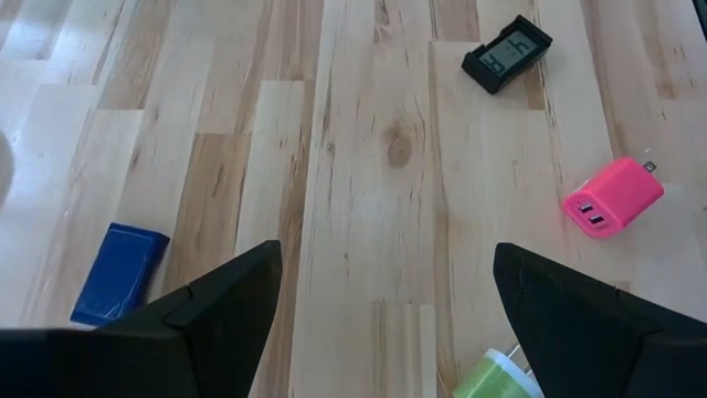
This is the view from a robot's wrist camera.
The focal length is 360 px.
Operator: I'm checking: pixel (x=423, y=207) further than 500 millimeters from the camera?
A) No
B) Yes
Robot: A) No
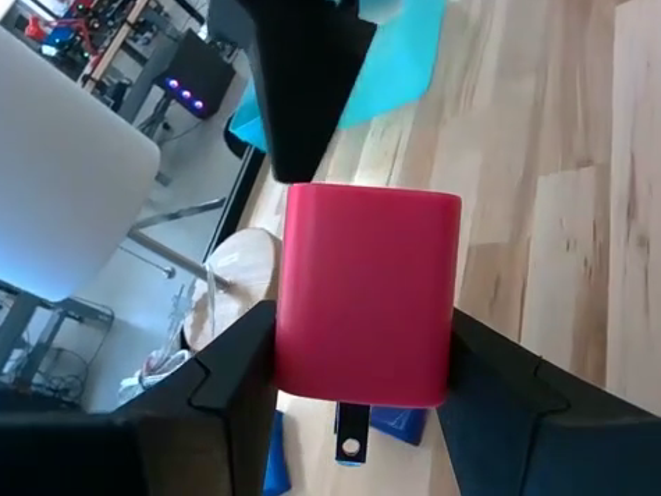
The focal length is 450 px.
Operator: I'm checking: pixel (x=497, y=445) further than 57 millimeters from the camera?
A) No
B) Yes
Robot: B) Yes
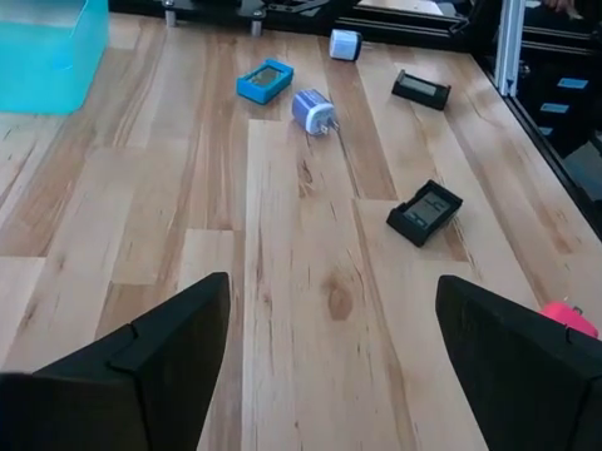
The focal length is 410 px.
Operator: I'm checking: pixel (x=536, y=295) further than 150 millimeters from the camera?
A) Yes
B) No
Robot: A) Yes
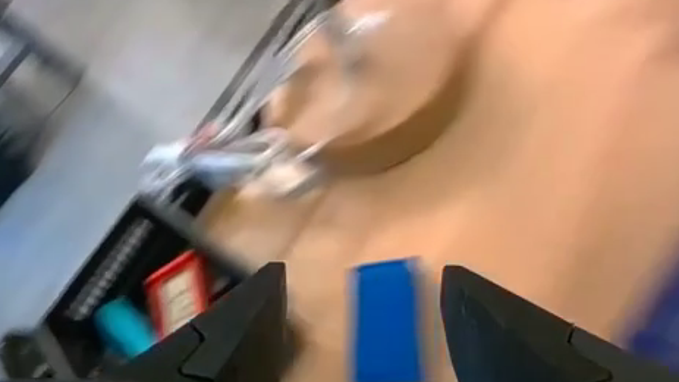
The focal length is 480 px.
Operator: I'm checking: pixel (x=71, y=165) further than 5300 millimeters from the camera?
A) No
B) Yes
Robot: A) No
